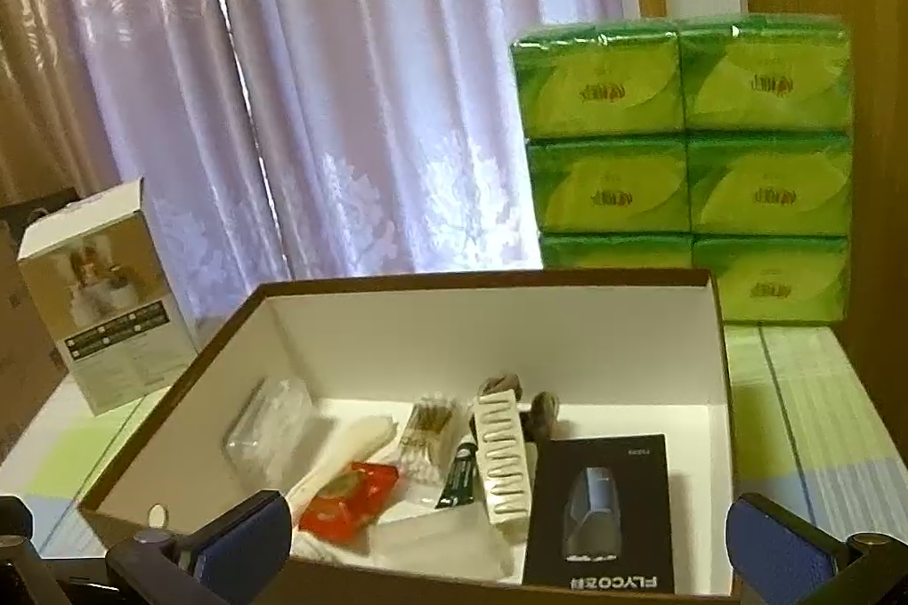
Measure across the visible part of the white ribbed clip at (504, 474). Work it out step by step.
Real size ≈ 8.8 cm
Endpoints: (492, 393), (513, 531)
Apparent size = √((513 − 492)² + (531 − 393)²) = 140 px
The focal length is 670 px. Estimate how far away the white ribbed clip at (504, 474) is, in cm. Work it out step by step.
Depth = focal length × real size ÷ apparent size = 670 × 8.8 ÷ 140 = 42.1 cm
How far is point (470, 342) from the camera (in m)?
0.488
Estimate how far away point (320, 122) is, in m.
1.405
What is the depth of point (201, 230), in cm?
152.8
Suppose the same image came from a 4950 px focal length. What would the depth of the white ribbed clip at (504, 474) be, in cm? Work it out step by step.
Depth = focal length × real size ÷ apparent size = 4950 × 8.8 ÷ 140 = 311.1 cm
